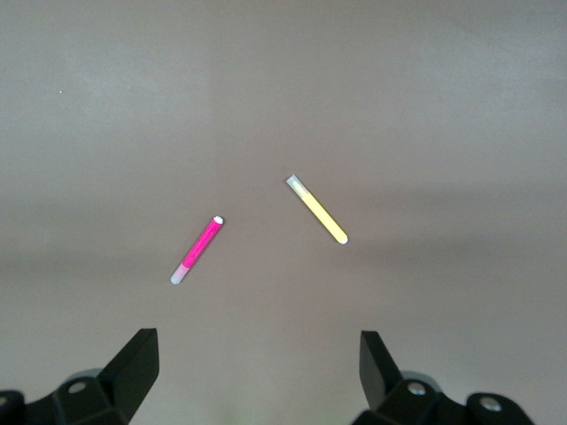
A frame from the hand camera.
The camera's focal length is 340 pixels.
Question: Suppose a sheet of paper hides the photo's left half. Would most of the magenta pen at (197, 250) be hidden?
A) no
B) yes
Answer: B)

Question: Of the yellow pen at (316, 209) or the magenta pen at (197, 250), which would a left-moving sweep hit last?
A) the yellow pen
B) the magenta pen
Answer: B)

